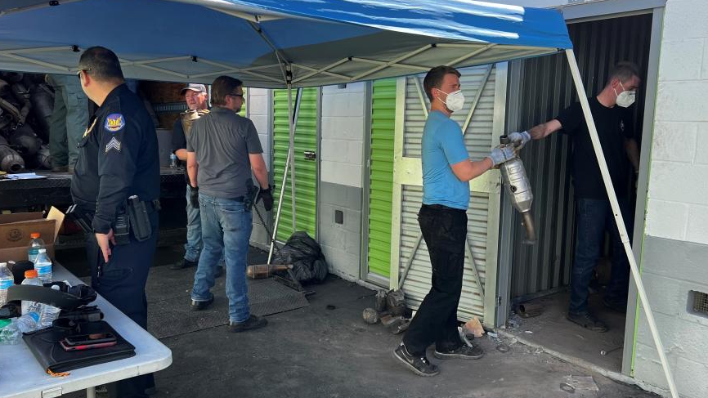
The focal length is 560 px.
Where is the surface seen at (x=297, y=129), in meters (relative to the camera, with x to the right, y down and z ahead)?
(-0.68, -0.84, 6.70)

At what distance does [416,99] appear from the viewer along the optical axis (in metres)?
4.93

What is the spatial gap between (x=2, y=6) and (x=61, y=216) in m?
1.26

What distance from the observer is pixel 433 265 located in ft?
12.4

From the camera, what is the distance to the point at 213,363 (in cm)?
396

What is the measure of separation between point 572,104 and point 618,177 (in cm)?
72

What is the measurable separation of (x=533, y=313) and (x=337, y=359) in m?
1.80

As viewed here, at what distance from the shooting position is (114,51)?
4422 mm

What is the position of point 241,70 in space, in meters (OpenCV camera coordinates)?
(-1.07, -1.23, 5.31)

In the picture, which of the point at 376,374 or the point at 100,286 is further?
the point at 376,374

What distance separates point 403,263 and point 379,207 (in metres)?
0.65

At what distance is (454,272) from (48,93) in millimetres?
7470

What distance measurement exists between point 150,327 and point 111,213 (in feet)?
6.66

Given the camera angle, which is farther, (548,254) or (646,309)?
(548,254)

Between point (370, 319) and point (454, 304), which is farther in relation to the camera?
point (370, 319)

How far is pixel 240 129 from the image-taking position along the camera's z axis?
173 inches

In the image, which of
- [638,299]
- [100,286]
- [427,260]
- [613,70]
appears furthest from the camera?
[427,260]

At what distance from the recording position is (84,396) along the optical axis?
347cm

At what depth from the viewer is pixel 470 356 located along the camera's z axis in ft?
13.3

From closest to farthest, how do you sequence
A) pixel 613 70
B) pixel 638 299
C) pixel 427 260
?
pixel 638 299, pixel 613 70, pixel 427 260

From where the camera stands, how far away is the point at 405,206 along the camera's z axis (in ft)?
16.7

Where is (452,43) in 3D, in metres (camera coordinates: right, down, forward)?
(0.66, -1.04, 3.76)

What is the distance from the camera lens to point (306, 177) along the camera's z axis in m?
6.60
